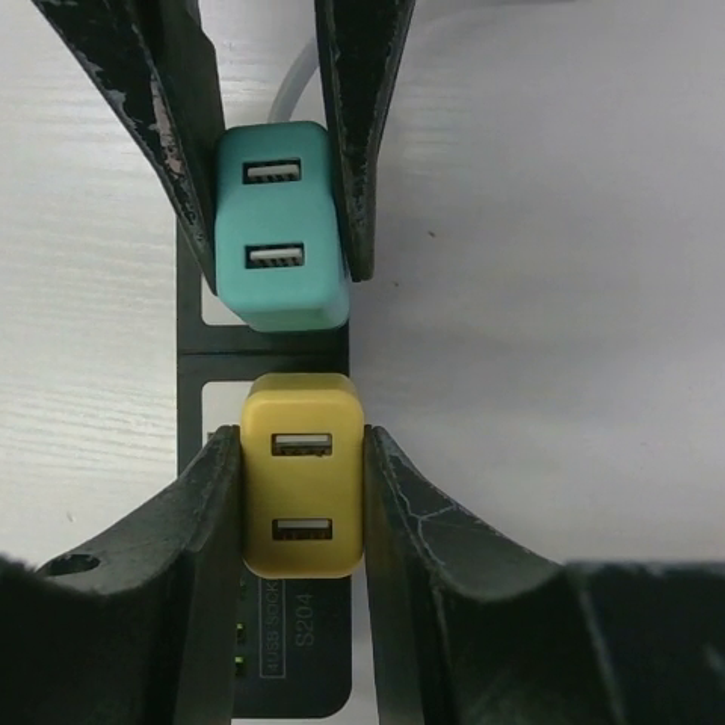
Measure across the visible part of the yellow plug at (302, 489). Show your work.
Real size ~ 4.3 cm
Opposite edges: (302, 373), (302, 577)
Size in the image = 577 - 373 = 204 px
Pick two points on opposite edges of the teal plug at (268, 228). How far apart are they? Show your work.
Real size ~ 2.6 cm
Opposite edges: (214, 233), (336, 223)
Size in the image = sqrt((336 - 214)**2 + (233 - 223)**2) = 122 px
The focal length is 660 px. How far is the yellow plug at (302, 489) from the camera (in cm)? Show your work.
Distance = focal length * real size / size in the image = 660 * 4.3 / 204 = 13.9 cm
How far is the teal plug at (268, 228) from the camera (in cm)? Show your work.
Distance = focal length * real size / size in the image = 660 * 2.6 / 122 = 14.1 cm
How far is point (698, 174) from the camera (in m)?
0.21
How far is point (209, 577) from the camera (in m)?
0.08
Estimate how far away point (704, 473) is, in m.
0.22
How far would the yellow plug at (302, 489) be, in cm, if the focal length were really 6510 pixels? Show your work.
Distance = focal length * real size / size in the image = 6510 * 4.3 / 204 = 137.2 cm
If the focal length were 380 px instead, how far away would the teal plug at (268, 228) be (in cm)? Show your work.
Distance = focal length * real size / size in the image = 380 * 2.6 / 122 = 8.1 cm
